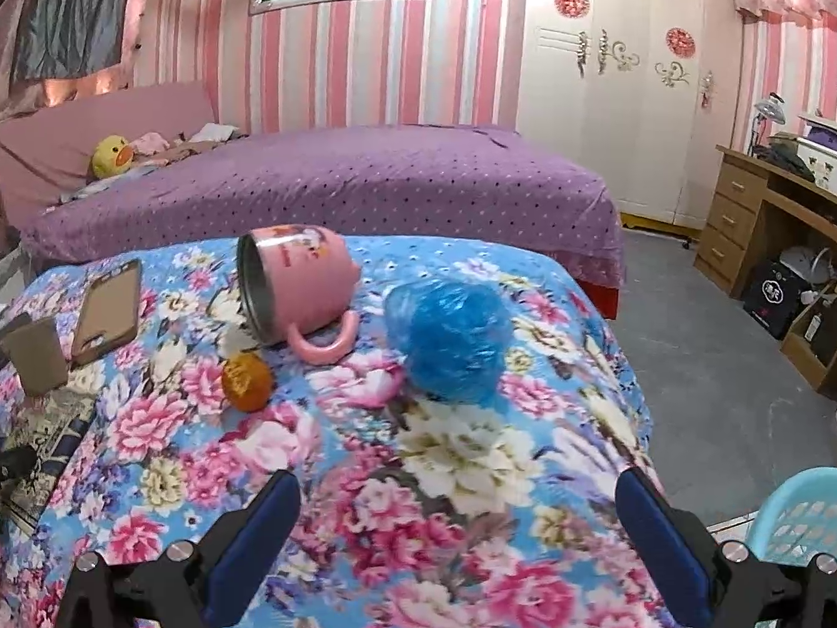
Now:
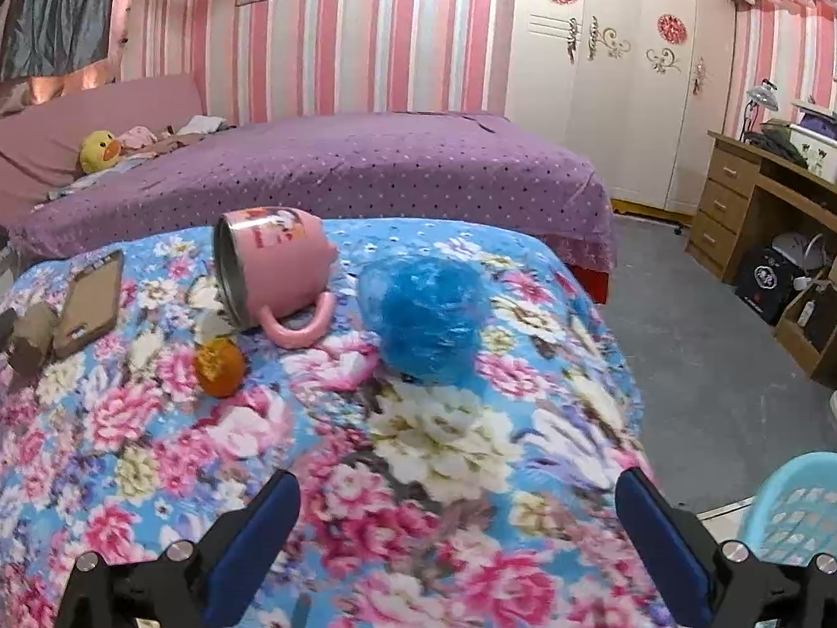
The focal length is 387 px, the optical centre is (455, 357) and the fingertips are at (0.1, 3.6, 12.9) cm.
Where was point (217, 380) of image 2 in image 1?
[245, 395]
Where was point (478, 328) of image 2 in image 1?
[502, 350]
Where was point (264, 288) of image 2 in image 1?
[292, 305]
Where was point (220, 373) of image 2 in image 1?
[248, 388]
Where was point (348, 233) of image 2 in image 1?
[368, 250]
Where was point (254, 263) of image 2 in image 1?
[282, 281]
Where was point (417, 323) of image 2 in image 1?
[445, 345]
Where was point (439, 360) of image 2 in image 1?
[466, 381]
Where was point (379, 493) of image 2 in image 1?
[408, 507]
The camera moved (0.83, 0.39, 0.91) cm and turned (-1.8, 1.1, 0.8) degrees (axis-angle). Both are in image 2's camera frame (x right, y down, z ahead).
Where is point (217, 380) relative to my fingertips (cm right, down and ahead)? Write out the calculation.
Match in image 1: (245, 395)
Lens distortion: too large to triangulate
Depth ≈ 16.8 cm
Right of the camera ≈ -12.0 cm
Down from the camera ≈ 1.2 cm
From the fingertips = (right, down, depth) − fingertips = (-12.0, 1.2, 16.8) − (0.1, 3.6, 12.9) = (-12.1, -2.4, 3.9) cm
Between the fingers? no
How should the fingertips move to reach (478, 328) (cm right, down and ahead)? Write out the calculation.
Match in image 1: (502, 350)
Lens distortion: small
With the camera's turn undone = (502, 350) rotated by (1.8, -1.1, -0.8) degrees = (494, 337)
Parallax in x = 494 − 478 = 16 px
Pixels from centre = 494 − 455 = 39 px
Depth = (focal length × move right − pixels from centre × move ahead) ÷ parallax = (387 × 0.83 − 39 × 0.91) ÷ 16 = (321.21 − 35.49) ÷ 16 = 285.72 ÷ 16 = 17.9 cm
Right of the camera = (x − centre x) × depth ÷ focal length = (478 − 455) × 17.9 ÷ 387 = 1.1 cm
Down from the camera = (y − centre y) × depth ÷ focal length = (328 − 357) × 17.9 ÷ 387 = -1.3 cm
From the fingertips = (right, down, depth) − fingertips = (1.1, -1.3, 17.9) − (0.1, 3.6, 12.9) = (1.0, -4.9, 5.0) cm
Between the fingers? no
